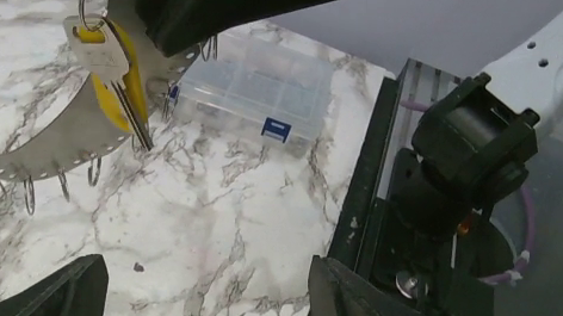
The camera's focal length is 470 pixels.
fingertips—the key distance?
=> About 8.0 cm straight-line.
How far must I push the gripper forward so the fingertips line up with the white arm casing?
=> Estimated 21.3 cm.
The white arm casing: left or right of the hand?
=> Right, as far as I can tell.
